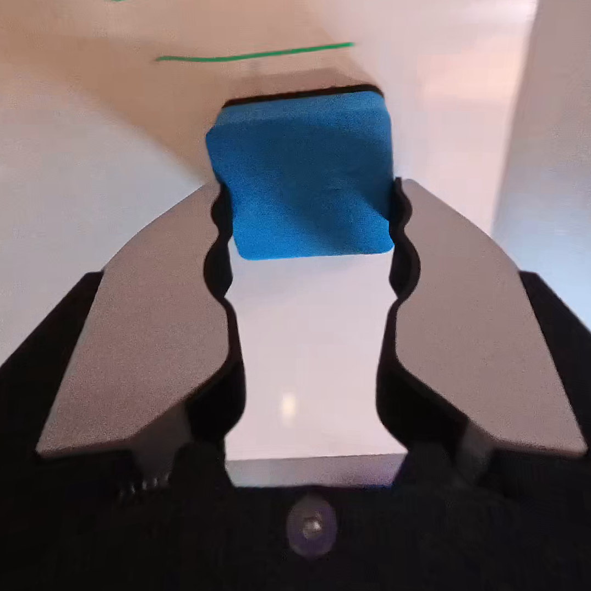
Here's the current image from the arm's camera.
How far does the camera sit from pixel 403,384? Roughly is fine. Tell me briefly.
Close to 0.07 meters.
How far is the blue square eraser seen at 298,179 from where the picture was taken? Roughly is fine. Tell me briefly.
Approximately 0.12 meters.
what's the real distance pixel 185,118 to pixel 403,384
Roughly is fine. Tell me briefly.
Around 0.10 meters, point to point.
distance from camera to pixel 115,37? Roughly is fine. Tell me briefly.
Looks like 0.12 meters.
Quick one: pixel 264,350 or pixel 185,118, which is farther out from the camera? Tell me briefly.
Probably pixel 264,350.
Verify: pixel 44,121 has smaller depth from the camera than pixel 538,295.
no
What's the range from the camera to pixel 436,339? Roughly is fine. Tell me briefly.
Looks like 0.08 meters.
